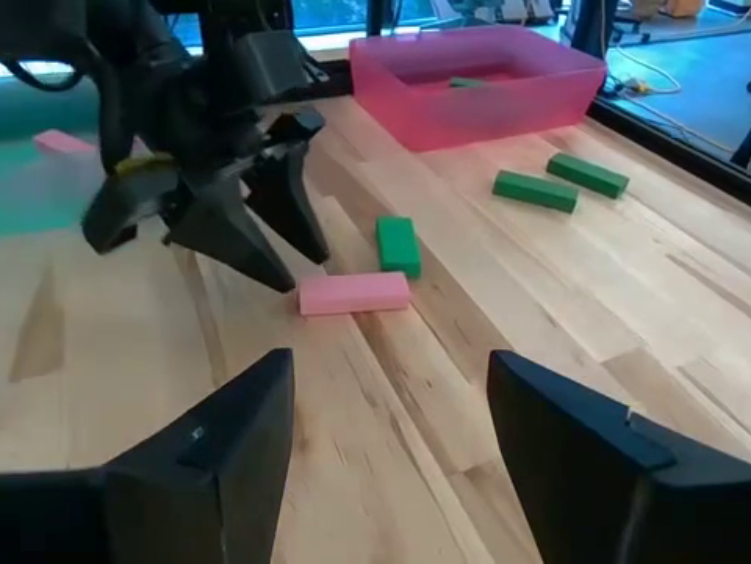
### How far does the arm still need to advance before the fingertips are even with the pink block located at <354, 292>, in meters? A rough figure will do. Number only.
0.23

### Determine the axial distance between the fingertips and the green block located at <598, 179>. Give it in meters. A rough figure will do. Number only.
0.39

### How far left or right of the fingertips is the green block located at <598, 179>, in meters? A rough figure will do. Number only. Use signs: + is right.
0.22

### Is the pink block located at <354, 292> leftwards compared to the claw?
yes

